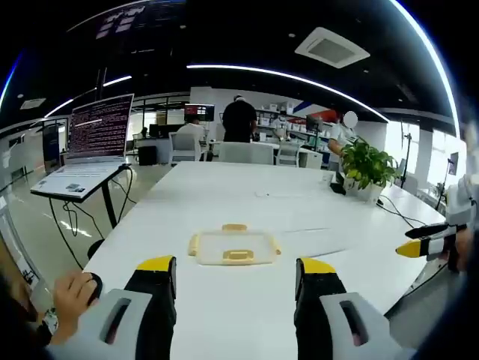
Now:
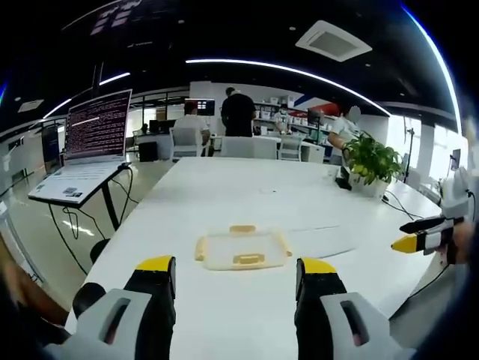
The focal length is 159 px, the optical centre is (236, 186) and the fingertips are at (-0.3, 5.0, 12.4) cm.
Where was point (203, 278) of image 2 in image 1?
[196, 273]
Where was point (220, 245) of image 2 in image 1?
[212, 242]
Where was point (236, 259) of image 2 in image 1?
[226, 254]
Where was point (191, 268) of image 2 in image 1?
[185, 263]
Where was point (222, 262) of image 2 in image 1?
[214, 258]
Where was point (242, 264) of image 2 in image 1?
[231, 259]
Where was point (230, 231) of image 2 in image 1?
[222, 229]
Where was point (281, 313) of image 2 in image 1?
[277, 311]
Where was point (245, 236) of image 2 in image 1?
[236, 234]
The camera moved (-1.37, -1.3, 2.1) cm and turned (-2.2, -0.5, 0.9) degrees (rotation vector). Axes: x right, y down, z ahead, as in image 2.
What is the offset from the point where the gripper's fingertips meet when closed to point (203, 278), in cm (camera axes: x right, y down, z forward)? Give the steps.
In image 1: (196, 273)
Lens distortion: too large to triangulate
Depth ≈ 25.0 cm
Right of the camera ≈ -6.1 cm
Down from the camera ≈ 16.8 cm
From the fingertips = (right, down, depth) - fingertips = (-6.1, 16.8, 25.0) - (-0.3, 5.0, 12.4) = (-5.8, 11.8, 12.6) cm
If I closed now, would that point be between the fingertips? no
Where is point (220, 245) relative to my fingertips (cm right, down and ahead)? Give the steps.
In image 1: (212, 242)
Lens distortion: small
Corrected for the turn = (212, 242) rotated by (2.2, 0.5, -0.9) degrees = (215, 236)
Shift in y = 236 - 245 = -9 px, too small to triangulate
Depth ≈ 33.8 cm
Right of the camera ≈ -3.7 cm
Down from the camera ≈ 13.3 cm
From the fingertips = (right, down, depth) - fingertips = (-3.7, 13.3, 33.8) - (-0.3, 5.0, 12.4) = (-3.4, 8.3, 21.4) cm
If I closed now, would that point be between the fingertips? no
